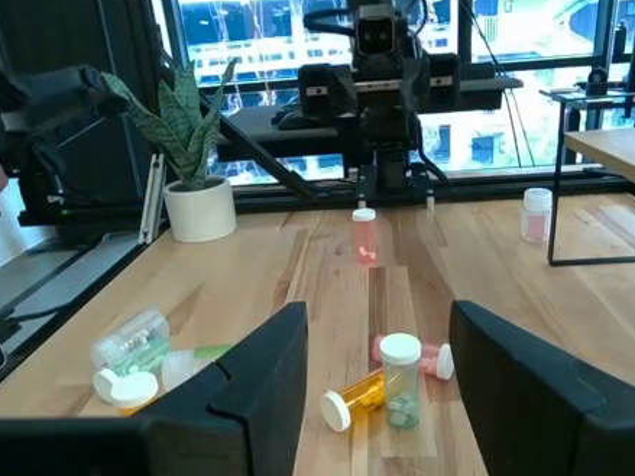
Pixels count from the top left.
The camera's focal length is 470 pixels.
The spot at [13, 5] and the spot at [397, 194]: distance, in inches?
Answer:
56.8
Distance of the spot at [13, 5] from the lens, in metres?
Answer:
1.478
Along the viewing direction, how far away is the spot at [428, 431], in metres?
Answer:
0.307
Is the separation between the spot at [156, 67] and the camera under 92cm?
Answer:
Yes
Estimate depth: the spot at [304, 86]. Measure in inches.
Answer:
22.0
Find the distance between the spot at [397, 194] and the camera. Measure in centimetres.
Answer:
72.8
